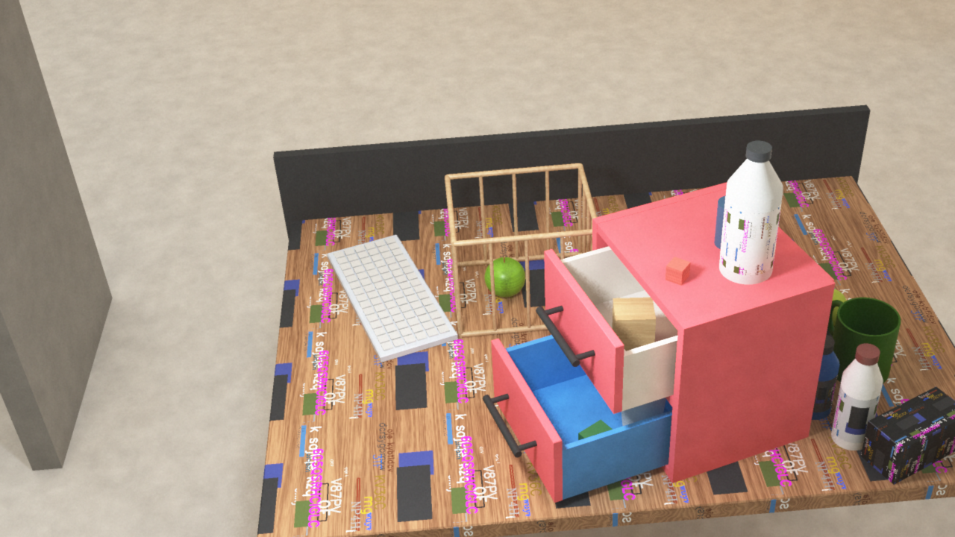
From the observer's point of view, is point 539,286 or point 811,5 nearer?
point 539,286

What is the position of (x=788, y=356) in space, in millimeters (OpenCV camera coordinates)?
(411, 117, 1527)

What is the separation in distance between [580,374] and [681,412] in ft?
0.851

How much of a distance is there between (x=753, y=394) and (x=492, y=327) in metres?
0.480

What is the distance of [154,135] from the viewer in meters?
3.642

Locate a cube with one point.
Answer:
(677, 271)

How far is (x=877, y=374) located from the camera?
1.552 metres

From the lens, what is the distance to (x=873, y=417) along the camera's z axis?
159.1 centimetres

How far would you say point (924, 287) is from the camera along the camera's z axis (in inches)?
112.44

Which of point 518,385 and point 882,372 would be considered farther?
point 882,372

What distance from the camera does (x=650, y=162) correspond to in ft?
6.944

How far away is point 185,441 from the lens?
2.567 m

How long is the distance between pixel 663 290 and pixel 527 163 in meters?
0.670

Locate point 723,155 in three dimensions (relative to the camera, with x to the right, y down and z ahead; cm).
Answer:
(45.0, -20.7, 211.7)

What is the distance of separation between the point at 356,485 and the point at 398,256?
1.670ft

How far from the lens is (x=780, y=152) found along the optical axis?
212.2cm

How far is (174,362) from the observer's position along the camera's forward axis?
2.780m

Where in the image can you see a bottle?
(857, 398)

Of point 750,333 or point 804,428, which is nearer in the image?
point 750,333
